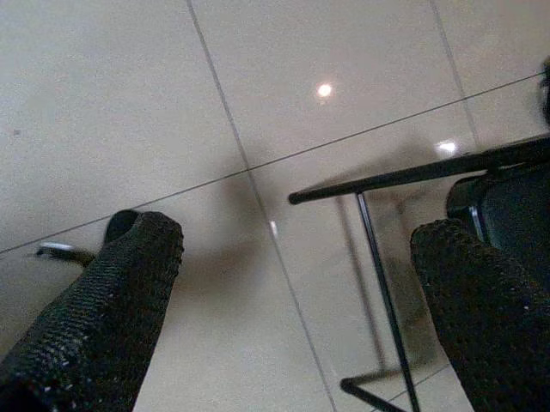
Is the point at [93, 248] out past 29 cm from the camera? yes
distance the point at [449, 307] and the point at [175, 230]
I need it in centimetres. About 7.5 cm apart.
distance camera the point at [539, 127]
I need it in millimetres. Estimated at 879 mm.
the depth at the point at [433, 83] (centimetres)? It's 80.2 cm away.
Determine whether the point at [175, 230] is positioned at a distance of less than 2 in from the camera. no
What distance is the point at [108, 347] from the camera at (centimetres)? Maybe 6.1 cm.
